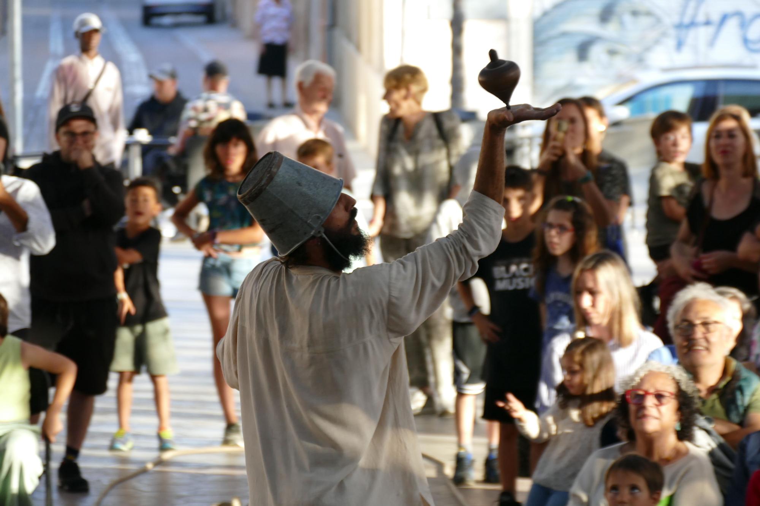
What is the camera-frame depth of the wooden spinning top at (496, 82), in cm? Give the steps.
Edges: (491, 49), (509, 109)
Physical size across the line of sight ~ 15.4 cm
Size in pixels = sqrt((509 - 491)**2 + (109 - 49)**2) = 63 px
Focal length ~ 2410 px
Depth = focal length * physical size / size in pixels = 2410 * 15.4 / 63 = 589.1 cm
